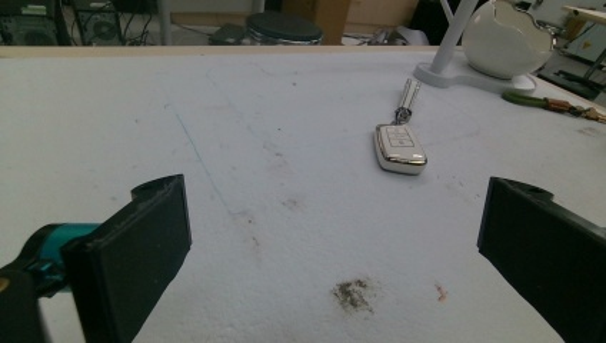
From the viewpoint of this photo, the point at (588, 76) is 2973 millimeters away.
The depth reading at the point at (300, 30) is 1183 millimeters.
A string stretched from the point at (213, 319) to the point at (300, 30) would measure 1201 millimeters.
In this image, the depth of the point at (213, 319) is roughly 148 millimeters.
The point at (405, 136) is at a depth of 291 millimeters.
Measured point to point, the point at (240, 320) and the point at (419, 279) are 109 millimeters apart.
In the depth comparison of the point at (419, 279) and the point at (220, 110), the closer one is the point at (419, 279).
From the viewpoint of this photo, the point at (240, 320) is 150 millimeters away.
